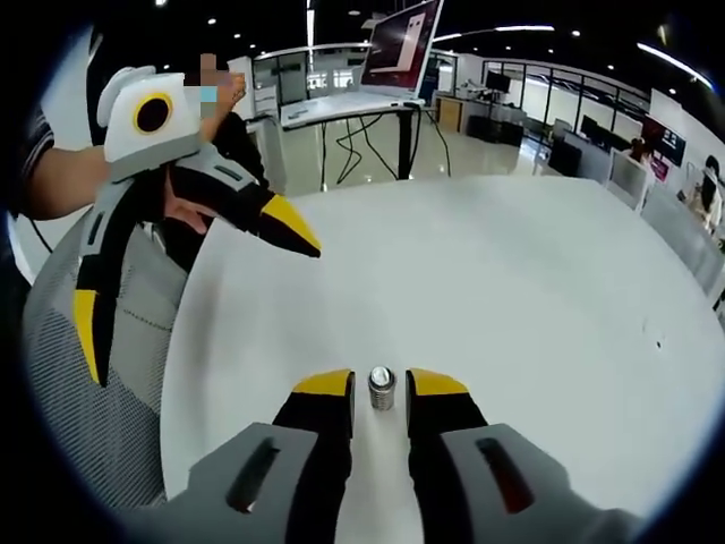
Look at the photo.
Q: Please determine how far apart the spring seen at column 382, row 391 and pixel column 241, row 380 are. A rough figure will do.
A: About 133 millimeters apart.
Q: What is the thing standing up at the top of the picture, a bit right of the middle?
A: A computer screen
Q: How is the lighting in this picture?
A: It's bright indoor light, with ceiling lamps on and dark corners around the round edge of the view.
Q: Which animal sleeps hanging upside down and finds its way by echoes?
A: A bat
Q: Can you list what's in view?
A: There's a white table with a small metal coil on it, black and yellow gripper fingers, a second white gripper, a grey mesh chair, a screen on a desk, cables, and people in an office.
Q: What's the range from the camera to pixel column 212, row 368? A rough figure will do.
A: Close to 174 millimeters.
